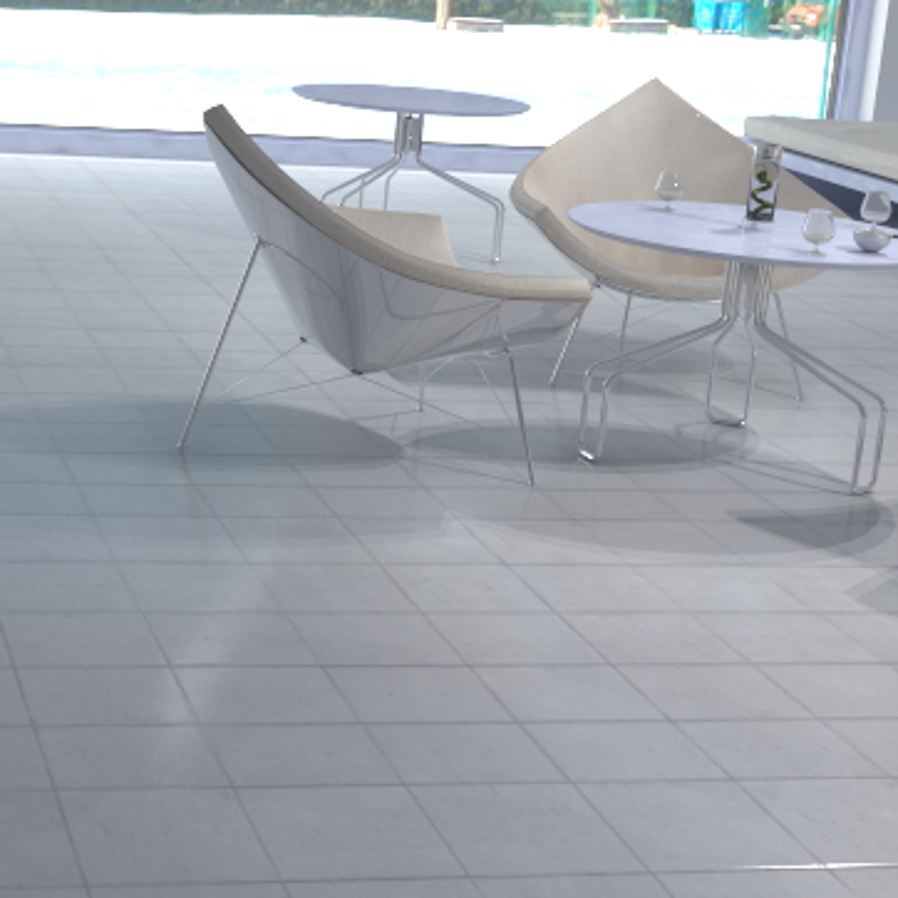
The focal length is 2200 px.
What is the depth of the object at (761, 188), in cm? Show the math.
Edge pixels: (769, 143), (758, 223)
Physical span ≈ 18.2 cm
Span in pixels = sqrt((769 - 758)^2 + (223 - 143)^2) = 81 px
Depth = focal length * physical span / span in pixels = 2200 * 18.2 / 81 = 494.3 cm
